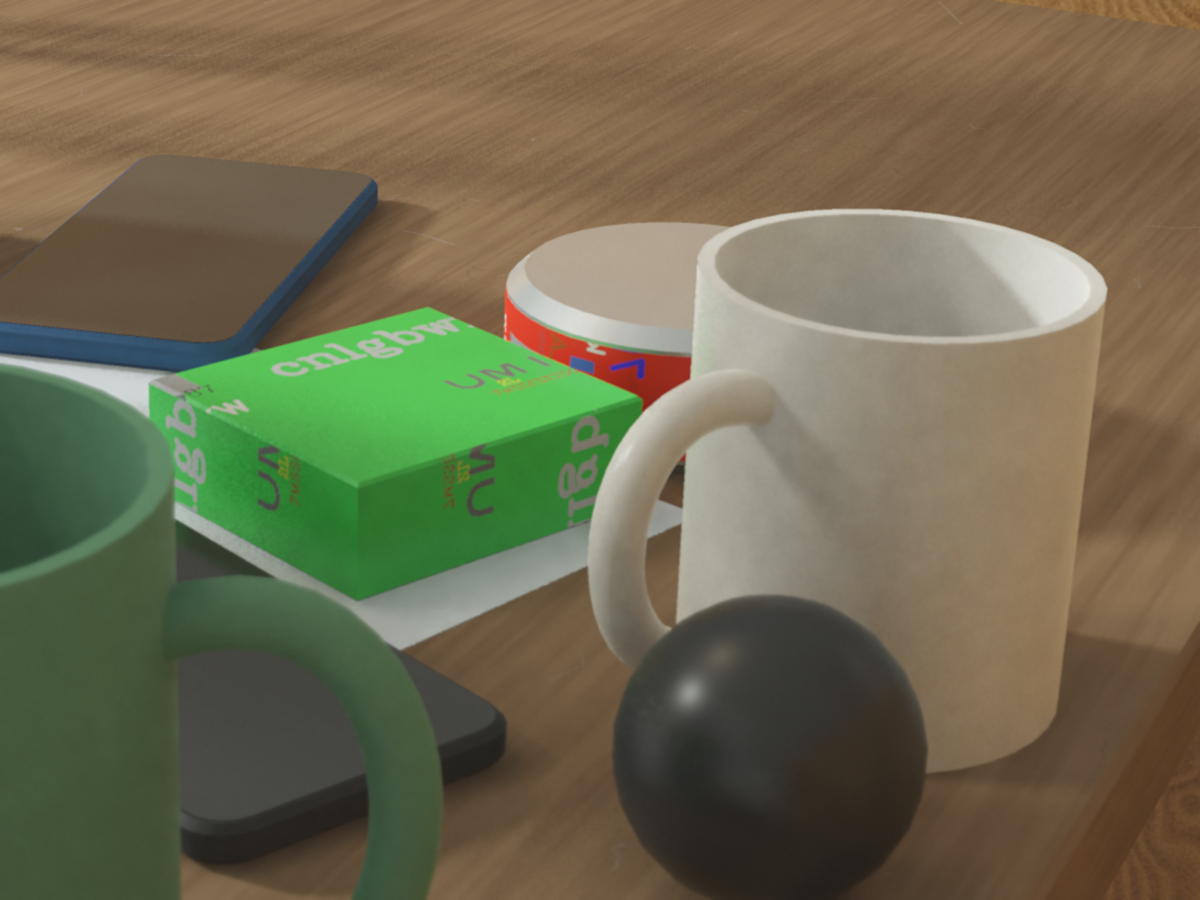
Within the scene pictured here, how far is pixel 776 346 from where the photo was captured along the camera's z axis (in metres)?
0.490

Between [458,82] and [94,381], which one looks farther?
[458,82]

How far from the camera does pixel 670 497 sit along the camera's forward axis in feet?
2.049

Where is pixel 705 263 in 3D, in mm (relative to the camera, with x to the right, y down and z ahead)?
(19, -34, 514)

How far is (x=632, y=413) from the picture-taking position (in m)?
0.607

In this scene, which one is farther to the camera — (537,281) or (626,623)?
(537,281)

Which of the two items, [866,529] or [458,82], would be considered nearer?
[866,529]

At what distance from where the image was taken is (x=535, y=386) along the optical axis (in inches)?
24.04

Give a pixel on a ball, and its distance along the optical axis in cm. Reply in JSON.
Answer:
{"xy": [769, 751], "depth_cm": 43.8}

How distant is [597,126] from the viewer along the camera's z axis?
89.7cm

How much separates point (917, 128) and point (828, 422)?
1.438 feet

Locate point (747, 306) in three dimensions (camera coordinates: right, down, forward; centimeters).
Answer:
(2.6, -2.5, 49.3)

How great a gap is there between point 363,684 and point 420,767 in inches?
0.58

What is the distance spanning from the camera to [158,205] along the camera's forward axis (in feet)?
2.542

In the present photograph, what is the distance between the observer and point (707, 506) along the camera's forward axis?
1.689 feet

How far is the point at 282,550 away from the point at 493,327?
0.502 ft

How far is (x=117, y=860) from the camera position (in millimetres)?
366

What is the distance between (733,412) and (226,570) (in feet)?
0.414

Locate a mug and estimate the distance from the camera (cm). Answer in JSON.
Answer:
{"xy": [878, 454], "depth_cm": 48.8}
